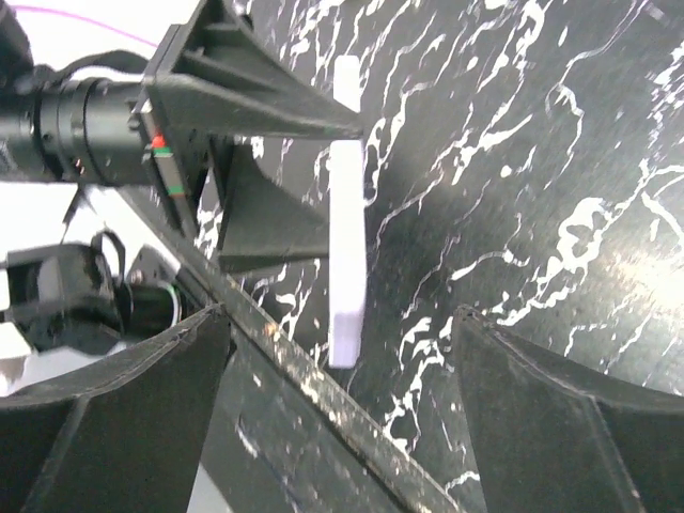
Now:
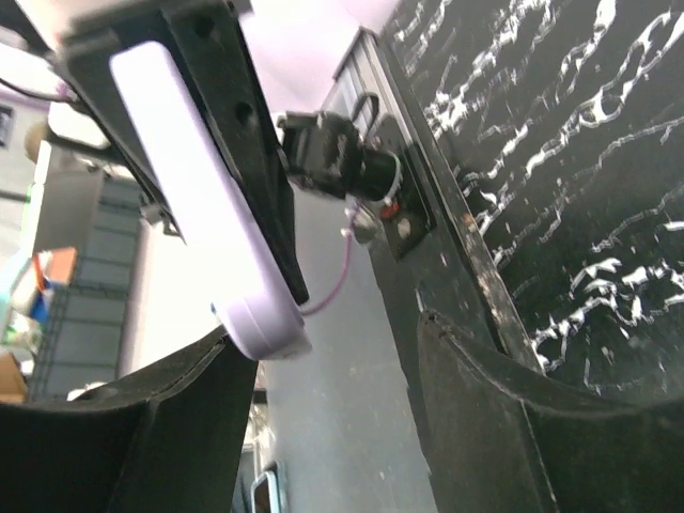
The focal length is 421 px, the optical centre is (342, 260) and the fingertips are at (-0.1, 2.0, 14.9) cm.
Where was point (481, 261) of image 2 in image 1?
[299, 368]
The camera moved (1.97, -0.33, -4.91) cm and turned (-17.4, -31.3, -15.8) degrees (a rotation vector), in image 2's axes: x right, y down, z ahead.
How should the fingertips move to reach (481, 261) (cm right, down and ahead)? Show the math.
In image 1: (299, 368)
Lens distortion: small
Without the rotation = (299, 368) rotated by (17.4, 31.3, 15.8) degrees = (526, 257)
Shift in x = 526 - 481 = 45 px
Pixels from centre = 526 - 342 = 184 px
Depth = (focal length * move right - pixels from centre * move ahead) / shift = (421 * 1.97 - 184 * (-4.91)) / 45 = (829.37 - (-903.44)) / 45 = 1732.81 / 45 = 38.5 cm
Right of the camera = (x - centre x) * depth / focal length = (481 - 342) * 38.5 / 421 = 12.7 cm
Down from the camera = (y - centre y) * depth / focal length = (261 - 260) * 38.5 / 421 = 0.1 cm
Offset = (right, down, depth) - fingertips = (12.7, 0.1, 38.5) - (-0.1, 2.0, 14.9) = (12.8, -1.9, 23.6) cm
Between the fingers? no
